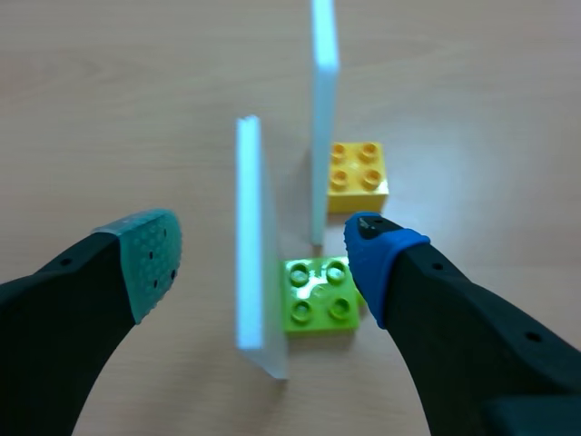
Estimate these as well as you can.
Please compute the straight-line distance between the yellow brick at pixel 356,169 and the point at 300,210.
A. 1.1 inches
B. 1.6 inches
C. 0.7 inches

B

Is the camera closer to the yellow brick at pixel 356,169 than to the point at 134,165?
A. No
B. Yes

B

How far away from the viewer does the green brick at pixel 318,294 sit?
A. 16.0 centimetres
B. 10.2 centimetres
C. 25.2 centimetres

A

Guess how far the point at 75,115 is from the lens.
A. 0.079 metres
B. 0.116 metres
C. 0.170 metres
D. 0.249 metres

D

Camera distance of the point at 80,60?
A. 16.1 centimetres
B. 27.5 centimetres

B

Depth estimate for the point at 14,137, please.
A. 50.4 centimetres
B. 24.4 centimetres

B

